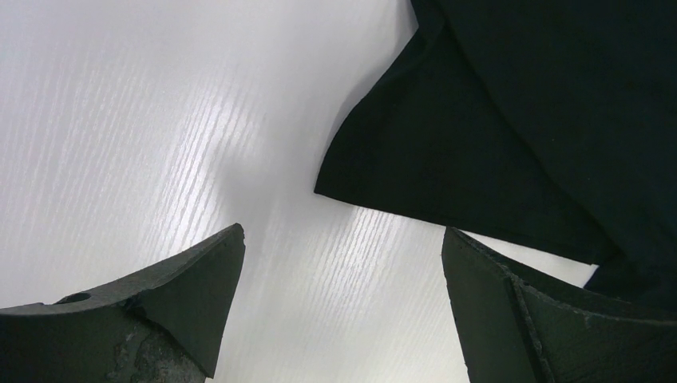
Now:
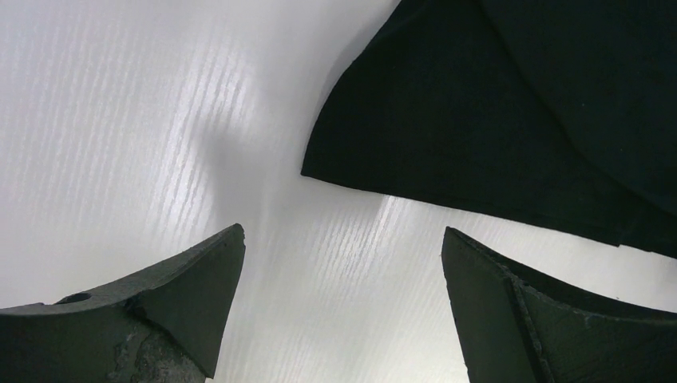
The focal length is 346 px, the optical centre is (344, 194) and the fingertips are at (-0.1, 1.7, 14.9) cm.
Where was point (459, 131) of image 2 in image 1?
[449, 159]
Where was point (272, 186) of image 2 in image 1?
[287, 202]
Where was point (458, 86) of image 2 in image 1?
[448, 122]
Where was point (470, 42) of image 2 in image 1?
[458, 86]
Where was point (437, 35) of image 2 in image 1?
[431, 80]
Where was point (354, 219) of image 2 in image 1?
[358, 232]
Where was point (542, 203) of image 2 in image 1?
[522, 224]
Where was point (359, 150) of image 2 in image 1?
[365, 173]
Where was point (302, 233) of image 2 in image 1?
[312, 244]
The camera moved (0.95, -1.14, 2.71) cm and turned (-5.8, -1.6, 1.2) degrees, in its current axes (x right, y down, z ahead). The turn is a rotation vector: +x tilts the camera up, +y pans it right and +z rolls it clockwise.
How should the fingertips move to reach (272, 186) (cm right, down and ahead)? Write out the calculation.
Same point in image 1: (287, 202)
Lens distortion: small
Corrected for the turn = (287, 202) rotated by (5.8, 1.6, -1.2) degrees = (297, 168)
Disparity in x = 297 - 272 = 25 px
Pixels from centre = 297 - 344 = -47 px
Depth = (focal length × move right - pixels from centre × move ahead) / disparity = (346 × 0.95 - (-47) × 2.71) / 25 = (328.7 - (-127.37)) / 25 = 456.07 / 25 = 18.2 cm
Right of the camera = (x - centre x) × depth / focal length = (272 - 344) × 18.2 / 346 = -3.8 cm
Down from the camera = (y - centre y) × depth / focal length = (186 - 194) × 18.2 / 346 = -0.4 cm
Offset = (right, down, depth) - fingertips = (-3.8, -0.4, 18.2) - (-0.1, 1.7, 14.9) = (-3.7, -2.1, 3.3) cm
Would the fingertips close on that exact spot? no
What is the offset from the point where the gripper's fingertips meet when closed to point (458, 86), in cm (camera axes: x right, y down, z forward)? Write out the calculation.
Same point in image 1: (448, 122)
Lens distortion: small
Corrected for the turn = (448, 122) rotated by (5.8, 1.6, -1.2) degrees = (460, 81)
Disparity in y = 81 - 86 = -5 px, too small to triangulate
Depth by eye ≈ 17.9 cm
Right of the camera = (x - centre x) × depth / focal length = (458 - 344) × 17.9 / 346 = 5.9 cm
Down from the camera = (y - centre y) × depth / focal length = (86 - 194) × 17.9 / 346 = -5.6 cm
Offset = (right, down, depth) - fingertips = (5.9, -5.6, 17.9) - (-0.1, 1.7, 14.9) = (6.0, -7.3, 3.0) cm
Would the fingertips close on that exact spot? no
